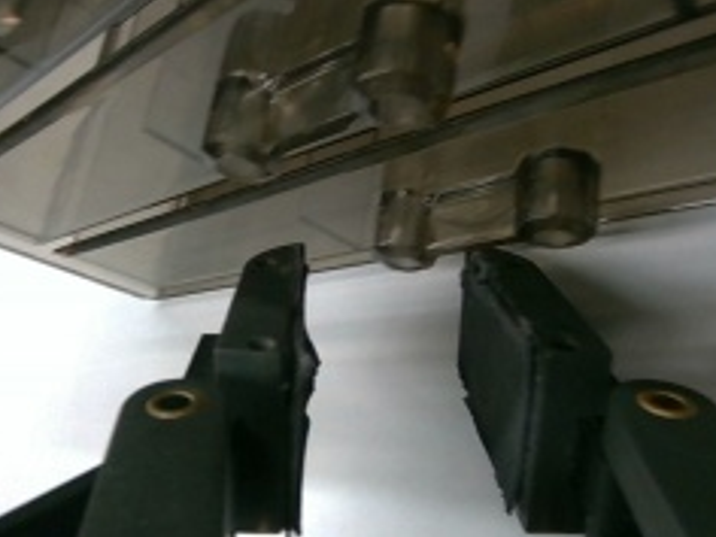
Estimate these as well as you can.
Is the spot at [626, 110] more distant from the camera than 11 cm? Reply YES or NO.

NO

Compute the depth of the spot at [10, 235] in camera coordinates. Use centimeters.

15.1 cm

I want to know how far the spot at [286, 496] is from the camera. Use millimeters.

74 mm

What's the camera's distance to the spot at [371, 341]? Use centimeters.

12.9 cm

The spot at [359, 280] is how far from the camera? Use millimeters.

136 mm

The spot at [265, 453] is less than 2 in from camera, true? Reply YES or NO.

NO

